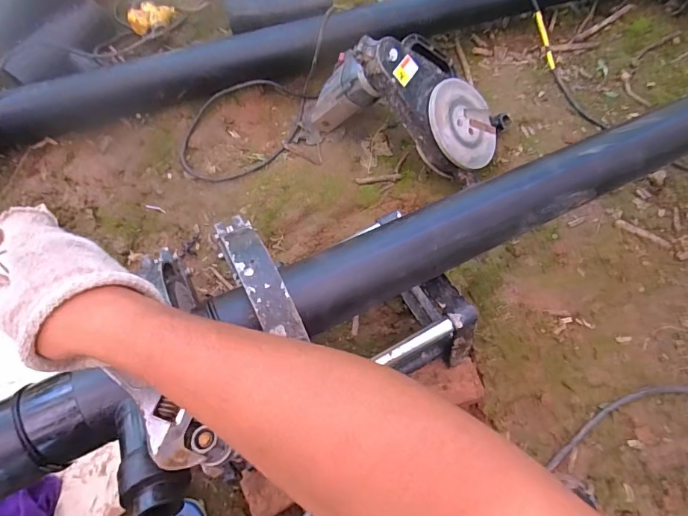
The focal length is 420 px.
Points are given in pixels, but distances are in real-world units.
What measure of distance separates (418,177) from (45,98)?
735 mm

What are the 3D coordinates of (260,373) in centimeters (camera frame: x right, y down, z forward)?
(-4.4, 6.1, 21.9)

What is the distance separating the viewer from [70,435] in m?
0.409

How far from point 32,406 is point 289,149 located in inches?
24.43

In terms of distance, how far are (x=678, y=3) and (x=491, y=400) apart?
1.064 metres

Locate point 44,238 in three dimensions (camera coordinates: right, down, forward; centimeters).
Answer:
(-20.1, -1.3, 27.9)

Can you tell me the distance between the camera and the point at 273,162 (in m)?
0.846

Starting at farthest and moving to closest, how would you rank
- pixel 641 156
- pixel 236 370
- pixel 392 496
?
pixel 641 156 > pixel 236 370 > pixel 392 496

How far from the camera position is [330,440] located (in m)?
0.195

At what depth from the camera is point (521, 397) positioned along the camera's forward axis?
0.696 m

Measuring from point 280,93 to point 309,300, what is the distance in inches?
24.64

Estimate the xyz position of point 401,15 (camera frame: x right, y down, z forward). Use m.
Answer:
(0.125, -0.533, 0.911)

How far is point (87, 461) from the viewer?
622 millimetres

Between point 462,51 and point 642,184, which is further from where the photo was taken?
point 462,51

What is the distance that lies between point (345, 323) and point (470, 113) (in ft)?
1.483

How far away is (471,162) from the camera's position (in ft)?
2.490

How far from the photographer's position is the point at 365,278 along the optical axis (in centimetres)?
47.0

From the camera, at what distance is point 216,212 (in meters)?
0.813

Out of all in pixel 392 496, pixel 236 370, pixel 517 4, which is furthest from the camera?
pixel 517 4

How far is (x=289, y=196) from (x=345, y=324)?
275 mm

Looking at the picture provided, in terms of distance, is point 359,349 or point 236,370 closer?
point 236,370

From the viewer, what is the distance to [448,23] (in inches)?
36.80

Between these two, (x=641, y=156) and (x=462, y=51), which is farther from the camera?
(x=462, y=51)
